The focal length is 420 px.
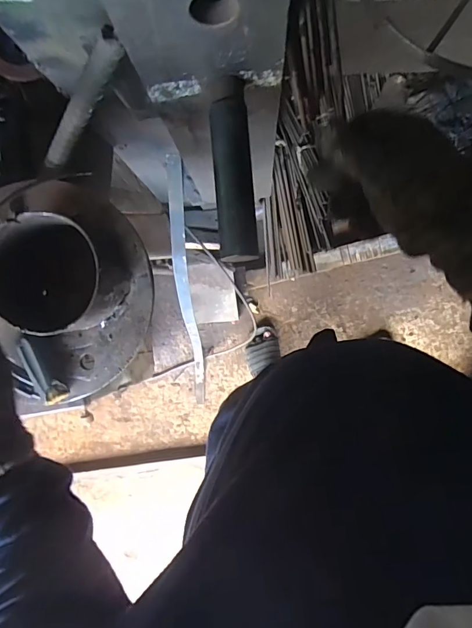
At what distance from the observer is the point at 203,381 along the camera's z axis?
129.8 centimetres

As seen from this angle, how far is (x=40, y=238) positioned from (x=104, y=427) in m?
1.035

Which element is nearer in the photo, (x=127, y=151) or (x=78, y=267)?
(x=78, y=267)

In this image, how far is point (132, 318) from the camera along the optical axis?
453 millimetres

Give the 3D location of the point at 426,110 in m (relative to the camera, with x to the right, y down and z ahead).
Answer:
(0.380, -0.406, 0.830)

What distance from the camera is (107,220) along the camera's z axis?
1.484 feet

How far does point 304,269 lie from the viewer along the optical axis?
0.860 m

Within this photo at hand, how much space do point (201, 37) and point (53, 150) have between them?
0.213 metres

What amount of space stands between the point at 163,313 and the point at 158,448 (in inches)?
16.88

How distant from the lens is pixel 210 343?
4.262 feet

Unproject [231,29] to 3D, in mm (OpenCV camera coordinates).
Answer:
(-4, -205, 299)

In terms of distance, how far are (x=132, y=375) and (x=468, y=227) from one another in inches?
36.00

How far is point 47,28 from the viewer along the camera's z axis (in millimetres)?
393

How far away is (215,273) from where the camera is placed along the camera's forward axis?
42.11 inches

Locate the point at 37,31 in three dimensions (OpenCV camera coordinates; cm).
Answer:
(-18.9, -26.9, 39.6)

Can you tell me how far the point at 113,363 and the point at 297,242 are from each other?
20.39 inches

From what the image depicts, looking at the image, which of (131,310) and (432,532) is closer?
(432,532)

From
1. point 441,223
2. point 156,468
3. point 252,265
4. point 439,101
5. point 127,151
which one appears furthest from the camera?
point 156,468

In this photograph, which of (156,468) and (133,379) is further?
(156,468)

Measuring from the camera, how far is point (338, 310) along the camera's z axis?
1.278 metres

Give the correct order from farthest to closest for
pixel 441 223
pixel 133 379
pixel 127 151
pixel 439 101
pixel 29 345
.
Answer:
pixel 133 379 → pixel 439 101 → pixel 127 151 → pixel 29 345 → pixel 441 223

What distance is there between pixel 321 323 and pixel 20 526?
3.567 feet

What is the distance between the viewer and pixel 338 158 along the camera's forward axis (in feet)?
0.991
